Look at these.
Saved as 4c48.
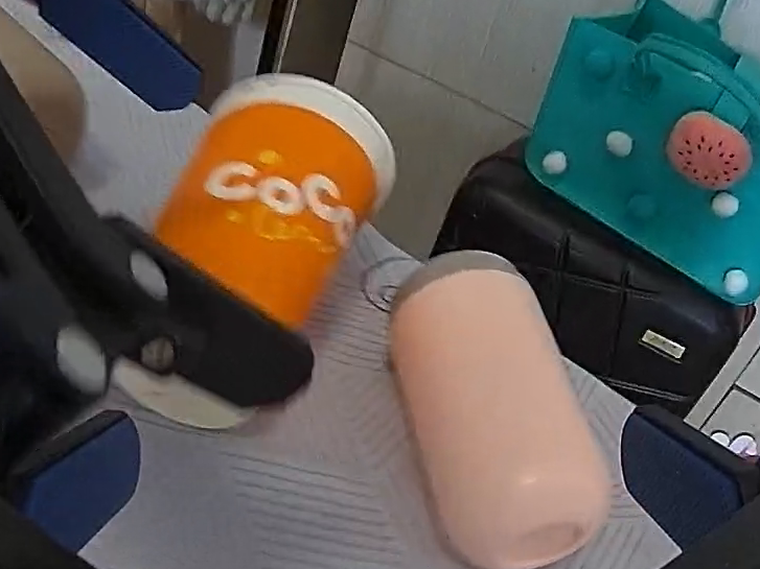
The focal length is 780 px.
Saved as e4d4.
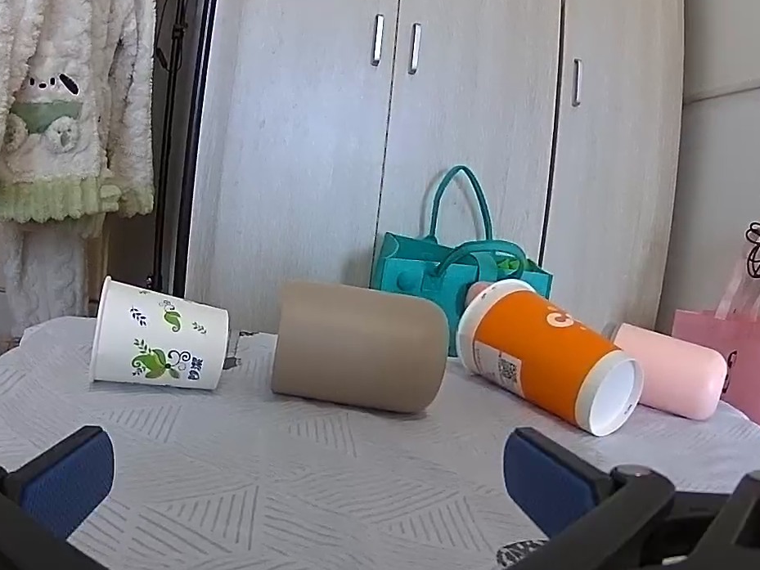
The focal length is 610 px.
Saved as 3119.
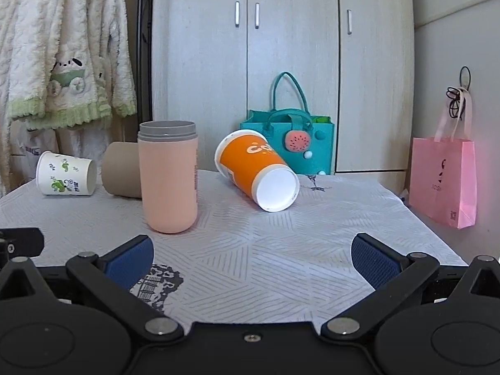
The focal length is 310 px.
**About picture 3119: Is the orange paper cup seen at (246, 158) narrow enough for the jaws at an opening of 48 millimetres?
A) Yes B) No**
B

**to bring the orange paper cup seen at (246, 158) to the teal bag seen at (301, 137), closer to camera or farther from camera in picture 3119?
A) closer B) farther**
B

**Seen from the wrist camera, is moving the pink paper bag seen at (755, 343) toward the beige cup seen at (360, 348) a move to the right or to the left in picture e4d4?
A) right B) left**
B

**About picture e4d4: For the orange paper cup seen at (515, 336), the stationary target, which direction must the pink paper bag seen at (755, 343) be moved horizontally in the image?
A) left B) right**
A

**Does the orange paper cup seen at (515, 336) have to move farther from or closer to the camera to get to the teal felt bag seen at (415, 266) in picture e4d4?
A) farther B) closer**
A

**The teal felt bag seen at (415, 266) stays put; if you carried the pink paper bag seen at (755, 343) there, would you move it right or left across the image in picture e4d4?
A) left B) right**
A

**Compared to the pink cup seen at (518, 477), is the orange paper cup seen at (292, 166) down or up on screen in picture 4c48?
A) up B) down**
A

